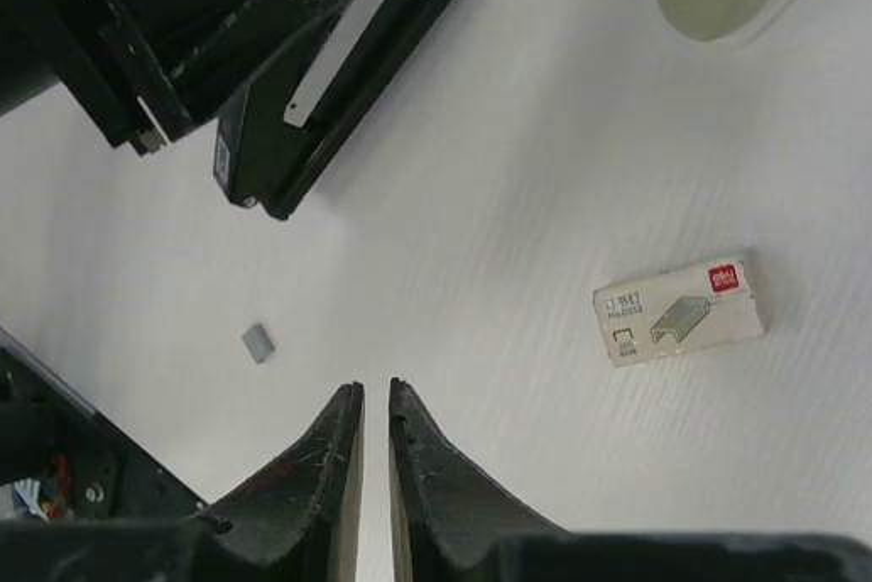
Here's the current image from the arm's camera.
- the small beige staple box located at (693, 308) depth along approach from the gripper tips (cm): 6.9
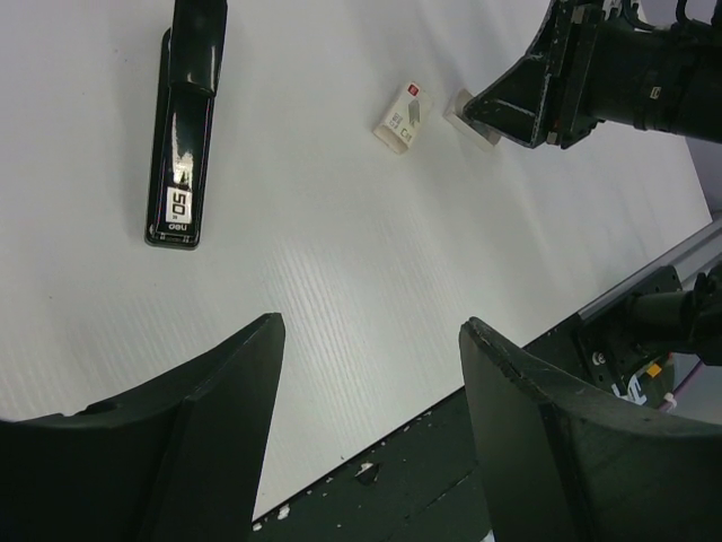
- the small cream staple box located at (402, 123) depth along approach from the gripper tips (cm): 23.7
